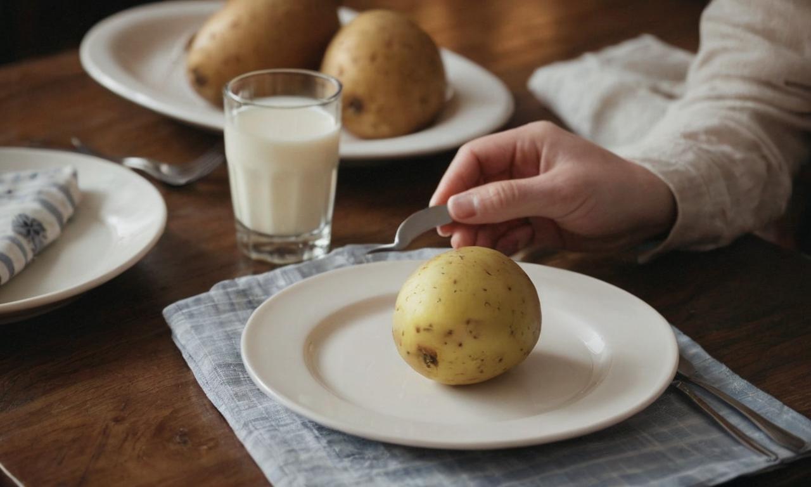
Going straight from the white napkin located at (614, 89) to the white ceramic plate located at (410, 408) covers 0.46 m.
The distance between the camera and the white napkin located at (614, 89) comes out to 1.08 m.
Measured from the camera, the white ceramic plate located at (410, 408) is 0.70 m away.
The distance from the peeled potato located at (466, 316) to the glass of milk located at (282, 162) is 0.21 m.
